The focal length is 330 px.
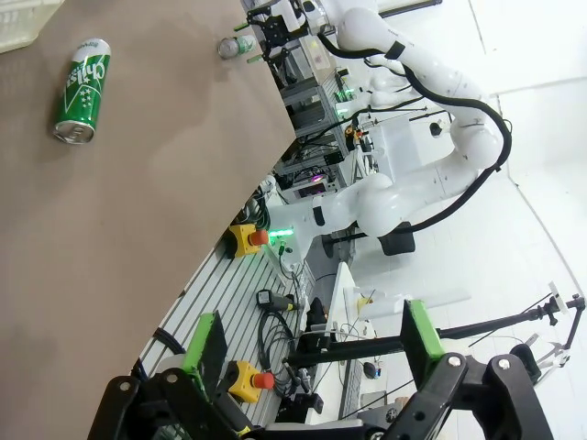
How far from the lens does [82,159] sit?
34.1 cm

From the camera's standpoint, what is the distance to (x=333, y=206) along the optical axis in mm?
941

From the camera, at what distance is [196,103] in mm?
585

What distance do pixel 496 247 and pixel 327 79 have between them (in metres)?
2.137

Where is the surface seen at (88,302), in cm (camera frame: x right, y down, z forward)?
(-23.2, 8.7, 31.6)

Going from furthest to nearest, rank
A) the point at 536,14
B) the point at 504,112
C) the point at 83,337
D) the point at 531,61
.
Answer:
the point at 504,112, the point at 531,61, the point at 536,14, the point at 83,337

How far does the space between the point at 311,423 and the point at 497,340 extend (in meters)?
1.666

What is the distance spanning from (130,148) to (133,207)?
0.087 meters

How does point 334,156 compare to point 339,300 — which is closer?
point 339,300

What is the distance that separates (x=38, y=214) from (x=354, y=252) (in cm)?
364.8

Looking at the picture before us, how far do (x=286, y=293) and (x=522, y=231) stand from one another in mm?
2743

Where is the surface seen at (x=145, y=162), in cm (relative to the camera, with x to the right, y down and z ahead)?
(-21.7, -9.1, 44.3)

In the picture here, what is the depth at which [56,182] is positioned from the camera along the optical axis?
0.303 m

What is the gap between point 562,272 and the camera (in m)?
2.086

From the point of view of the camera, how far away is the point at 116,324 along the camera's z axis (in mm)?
345

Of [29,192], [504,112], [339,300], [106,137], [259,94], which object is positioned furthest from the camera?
[504,112]

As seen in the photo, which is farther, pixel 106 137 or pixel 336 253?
pixel 336 253

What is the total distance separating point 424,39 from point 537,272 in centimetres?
249.4

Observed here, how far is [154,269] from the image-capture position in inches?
16.66

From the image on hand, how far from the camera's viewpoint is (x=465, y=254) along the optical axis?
286.2cm

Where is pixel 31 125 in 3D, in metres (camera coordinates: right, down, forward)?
(-0.294, -0.112, 0.275)

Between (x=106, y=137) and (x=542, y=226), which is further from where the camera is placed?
(x=542, y=226)

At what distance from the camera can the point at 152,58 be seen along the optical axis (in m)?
0.484
